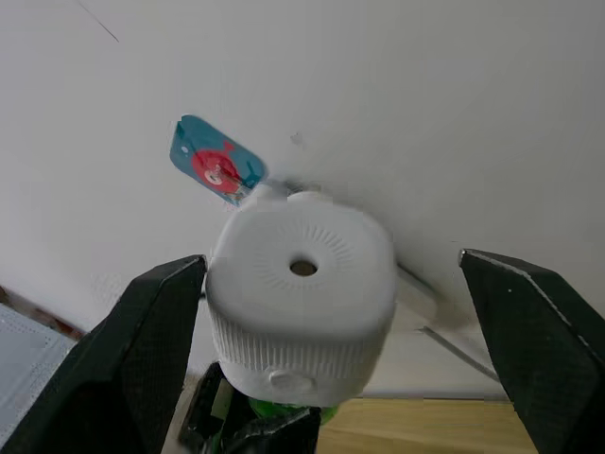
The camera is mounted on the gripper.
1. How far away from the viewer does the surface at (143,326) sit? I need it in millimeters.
~64 mm.
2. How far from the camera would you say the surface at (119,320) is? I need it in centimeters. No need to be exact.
~6 cm.
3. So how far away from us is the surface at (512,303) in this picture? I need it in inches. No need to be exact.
~3 in.
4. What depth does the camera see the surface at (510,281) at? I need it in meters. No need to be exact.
~0.08 m.
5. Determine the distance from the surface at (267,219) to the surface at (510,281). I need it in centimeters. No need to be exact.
~7 cm.
